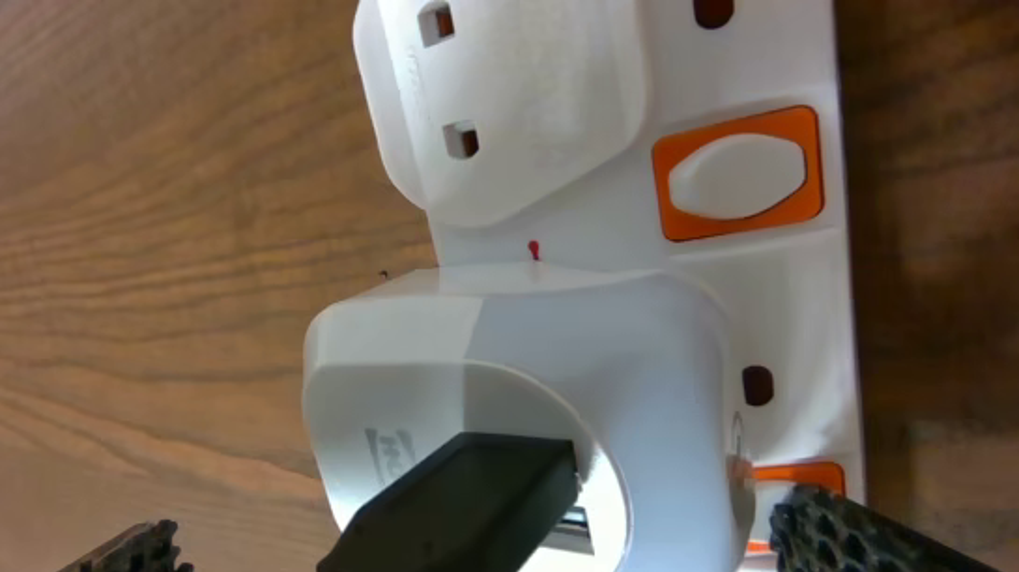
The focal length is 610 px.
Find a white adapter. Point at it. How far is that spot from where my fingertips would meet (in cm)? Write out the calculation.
Where the fingertips would meet: pixel (453, 556), depth ~ 9.5 cm
White adapter: pixel (612, 129), depth ~ 8.6 cm
Forward = object depth - fingertip depth = 8.6 - 9.5 = -0.9 cm
Right of the fingertips ~ 2.3 cm
Down from the fingertips ~ -6.4 cm
Total distance = sqrt(forward**2 + right**2 + down**2) = sqrt((-0.9)**2 + 2.3**2 + (-6.4)**2) = 6.9 cm
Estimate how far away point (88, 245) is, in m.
0.229
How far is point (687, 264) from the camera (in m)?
0.091
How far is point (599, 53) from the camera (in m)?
0.083
